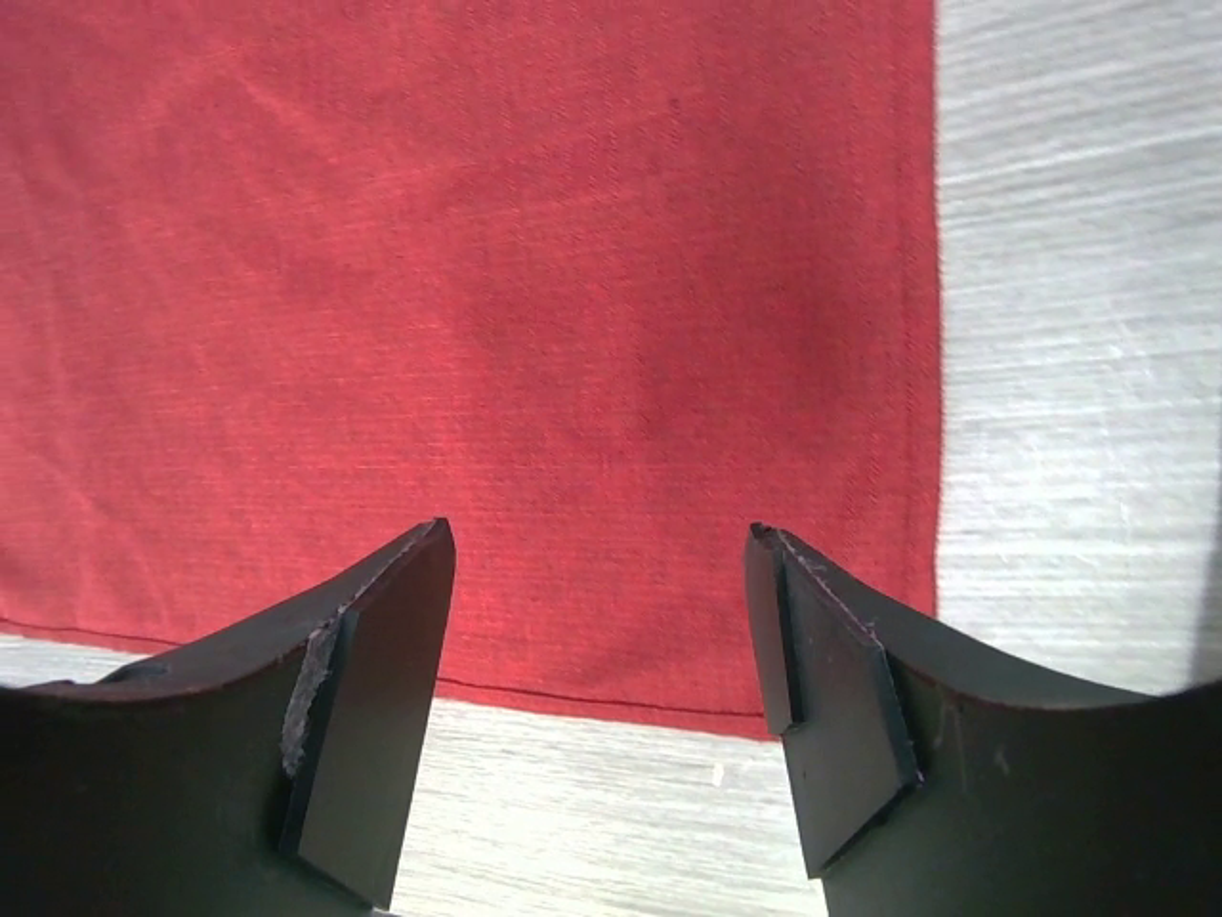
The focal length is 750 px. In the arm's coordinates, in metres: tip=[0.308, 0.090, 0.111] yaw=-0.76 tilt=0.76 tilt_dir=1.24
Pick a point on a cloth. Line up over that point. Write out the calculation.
Cloth: at (566, 277)
Where the gripper would land: (719, 459)
Error right in the picture ≈ -0.052 m
Error up in the picture ≈ 0.057 m
Picture right, in the arm's axes = (cos(yaw), sin(yaw)) = (cos(-0.76), sin(-0.76)) = (0.725, -0.689)
Picture up, in the arm's axes = (-sin(yaw), cos(yaw)) = (0.689, 0.725)
Move = error right × picture right + error up × picture up = -0.052 × (0.725, -0.689) + 0.057 × (0.689, 0.725) = (0.002, 0.077) m
Target = tip + move = (0.308, 0.090) + (0.002, 0.077) = (0.310, 0.167) m
Length of the move = √(0.002² + 0.077²) = 0.077 m
Lined up to begin with (within 0.02 m)? 0.077 ≥ 0.02, so no
